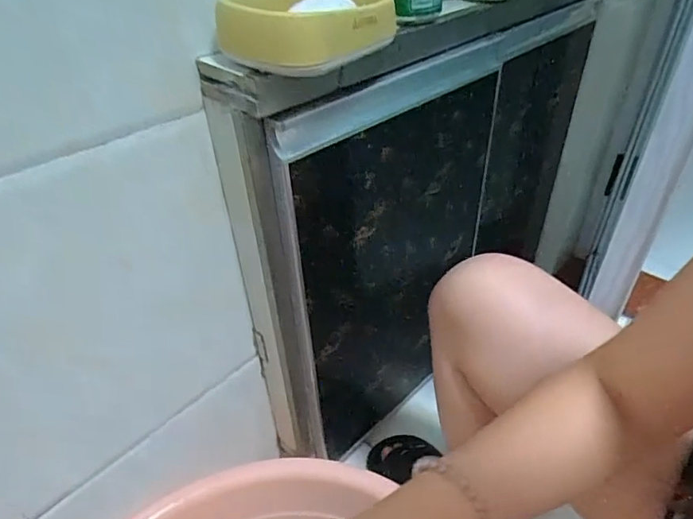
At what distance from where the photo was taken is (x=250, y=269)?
56.4 centimetres

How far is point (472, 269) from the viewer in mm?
479

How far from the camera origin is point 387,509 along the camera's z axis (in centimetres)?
27.8

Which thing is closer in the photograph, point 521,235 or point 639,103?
point 639,103

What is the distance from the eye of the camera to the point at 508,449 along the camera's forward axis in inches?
11.71

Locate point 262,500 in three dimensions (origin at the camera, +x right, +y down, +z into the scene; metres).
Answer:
(-0.101, 0.292, 0.611)

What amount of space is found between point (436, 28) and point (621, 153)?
681mm

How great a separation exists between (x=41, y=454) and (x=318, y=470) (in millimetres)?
284

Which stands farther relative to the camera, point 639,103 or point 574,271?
point 574,271

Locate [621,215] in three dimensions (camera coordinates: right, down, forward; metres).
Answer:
(0.598, -0.096, 1.073)

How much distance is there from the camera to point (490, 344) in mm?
467

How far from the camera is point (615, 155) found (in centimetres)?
101.1

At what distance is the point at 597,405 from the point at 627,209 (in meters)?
0.914

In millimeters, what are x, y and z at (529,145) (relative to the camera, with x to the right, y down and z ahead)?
(331, -206, 920)

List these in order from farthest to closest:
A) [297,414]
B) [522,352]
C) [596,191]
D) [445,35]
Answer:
1. [596,191]
2. [297,414]
3. [445,35]
4. [522,352]

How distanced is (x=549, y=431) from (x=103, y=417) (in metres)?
0.411

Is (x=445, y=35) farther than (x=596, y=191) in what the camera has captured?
No

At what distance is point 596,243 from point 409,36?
2.652ft

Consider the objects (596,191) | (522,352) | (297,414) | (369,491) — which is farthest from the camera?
(596,191)

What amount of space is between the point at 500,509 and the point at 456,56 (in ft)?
1.503

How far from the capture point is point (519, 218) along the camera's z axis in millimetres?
1045

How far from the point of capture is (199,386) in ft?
1.923

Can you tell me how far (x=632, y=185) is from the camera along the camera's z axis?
1038 millimetres
